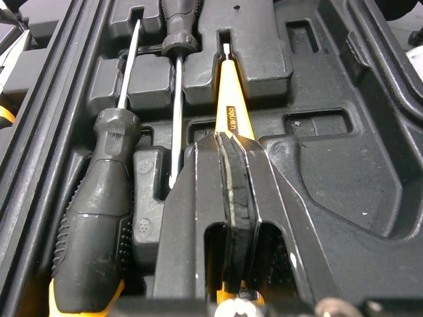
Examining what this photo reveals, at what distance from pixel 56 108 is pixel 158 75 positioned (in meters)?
0.05

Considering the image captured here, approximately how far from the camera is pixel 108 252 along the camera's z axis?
0.280 ft

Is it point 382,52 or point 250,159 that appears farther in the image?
point 382,52

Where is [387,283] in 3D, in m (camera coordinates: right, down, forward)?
(0.053, 0.038, 0.077)

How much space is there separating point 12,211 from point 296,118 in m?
0.13

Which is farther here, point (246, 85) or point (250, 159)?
point (246, 85)

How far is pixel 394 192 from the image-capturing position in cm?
9.9

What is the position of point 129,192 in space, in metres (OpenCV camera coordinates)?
(-0.032, 0.013, 0.101)

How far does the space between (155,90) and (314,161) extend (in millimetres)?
79

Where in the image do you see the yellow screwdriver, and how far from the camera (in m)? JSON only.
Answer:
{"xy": [231, 99], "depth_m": 0.114}

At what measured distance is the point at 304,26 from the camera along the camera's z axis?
16.1 centimetres

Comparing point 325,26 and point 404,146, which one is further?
point 325,26

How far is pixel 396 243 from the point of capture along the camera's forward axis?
84 millimetres

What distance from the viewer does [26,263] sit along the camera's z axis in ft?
0.29

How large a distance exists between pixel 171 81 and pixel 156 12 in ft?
0.19

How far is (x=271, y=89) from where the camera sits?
119 mm

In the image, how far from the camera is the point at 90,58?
5.74 inches

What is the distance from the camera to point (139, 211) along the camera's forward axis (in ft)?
0.31
